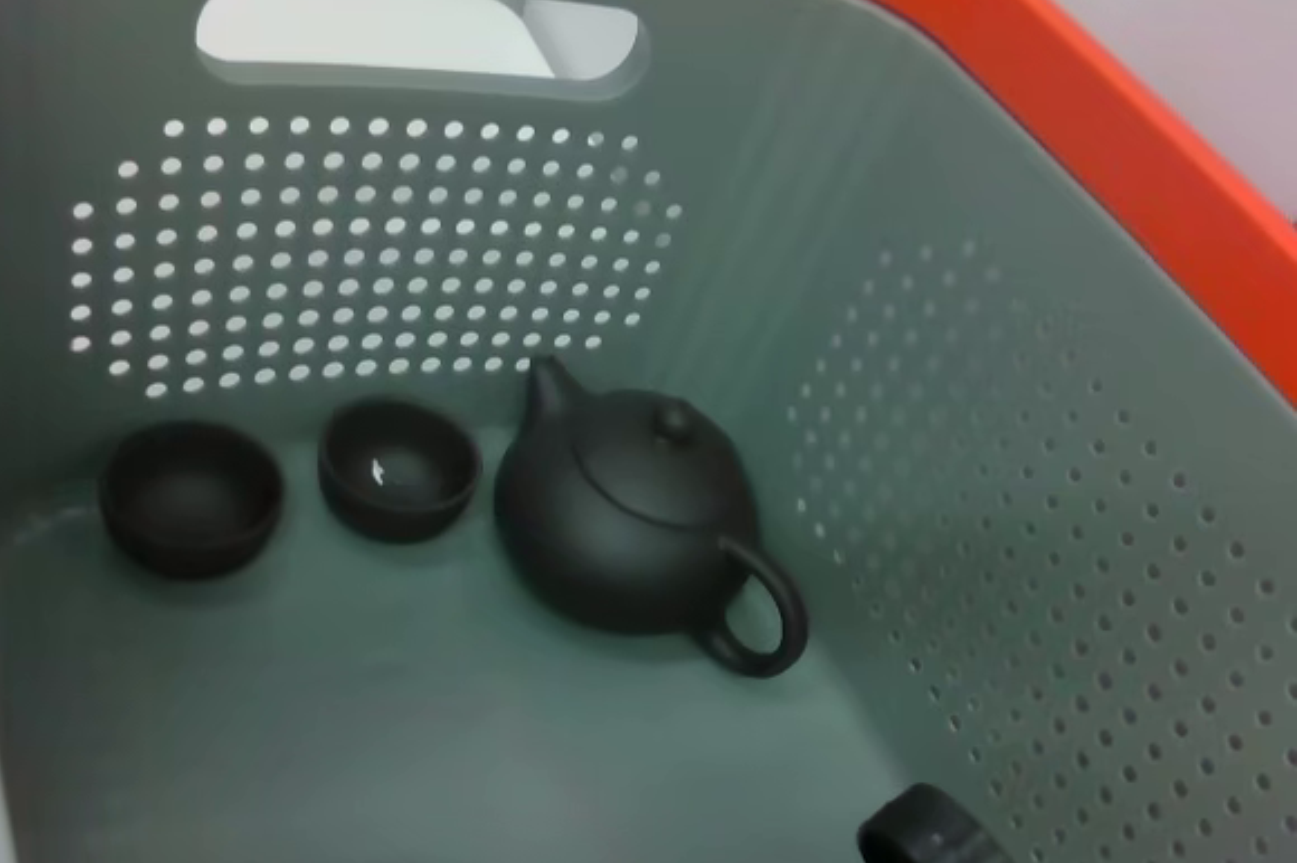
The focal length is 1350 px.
> Is it true or false that the teacup lies on the side of the black teapot opposite the left?
false
> With x increasing to the right across the image, is the x-coordinate of the black teapot greater than that of the teacup?
yes
